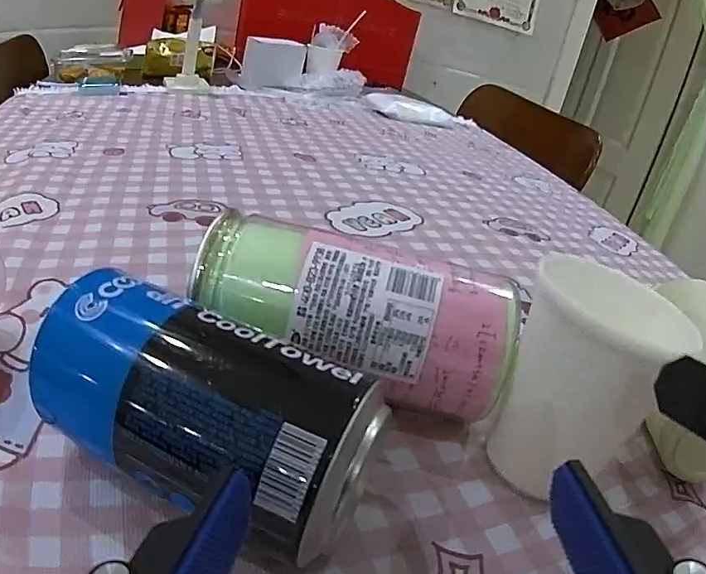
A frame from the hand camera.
Comparing the spot at pixel (161, 193) with the spot at pixel (329, 435), the object at greater depth is the spot at pixel (161, 193).
Looking through the camera, the spot at pixel (644, 423) is about 25 cm away.
The depth of the spot at pixel (75, 472) is 16 cm.
Between the spot at pixel (640, 140) and the spot at pixel (180, 184), the one that comes first in depth is the spot at pixel (180, 184).
The spot at pixel (167, 438) is at a depth of 13 cm.
distance from the spot at pixel (180, 184) to the spot at pixel (644, 423) is roughly 39 cm
The vector from the spot at pixel (167, 438) to the spot at pixel (75, 472) has a length of 7 cm.
